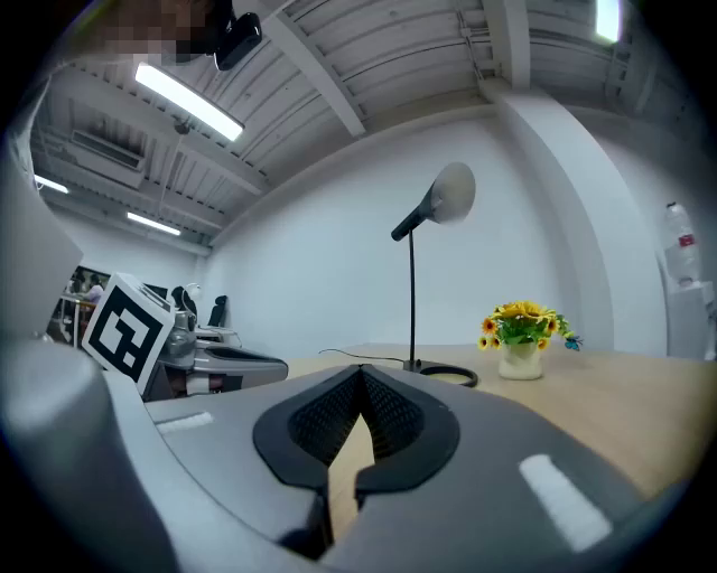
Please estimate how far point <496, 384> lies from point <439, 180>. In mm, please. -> approximately 439 millimetres
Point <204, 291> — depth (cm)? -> approximately 330.4 centimetres
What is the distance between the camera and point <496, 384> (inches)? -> approximately 9.8 inches
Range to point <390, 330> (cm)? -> approximately 101.1 centimetres
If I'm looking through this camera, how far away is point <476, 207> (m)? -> approximately 0.882 metres
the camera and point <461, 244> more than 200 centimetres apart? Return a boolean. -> false
